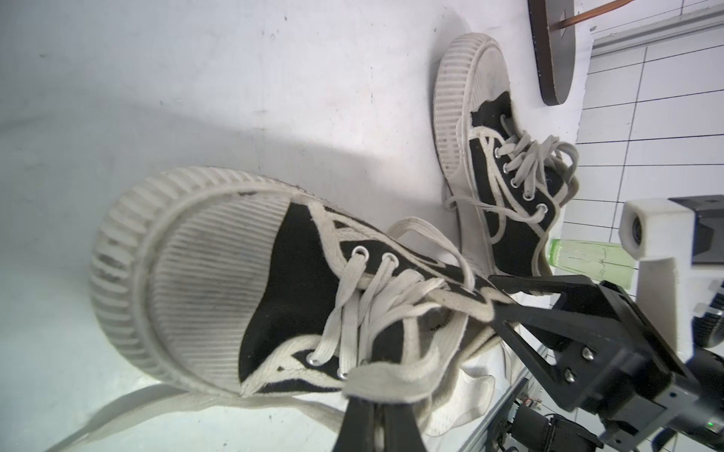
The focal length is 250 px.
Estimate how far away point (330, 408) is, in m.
0.180
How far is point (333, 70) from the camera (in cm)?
14.6
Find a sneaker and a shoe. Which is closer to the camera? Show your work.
Sneaker: pixel (250, 289), depth ≈ 9.9 cm
Shoe: pixel (511, 181), depth ≈ 21.7 cm
Comparison: 9.9 < 21.7
Answer: sneaker
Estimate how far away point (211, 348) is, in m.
0.095
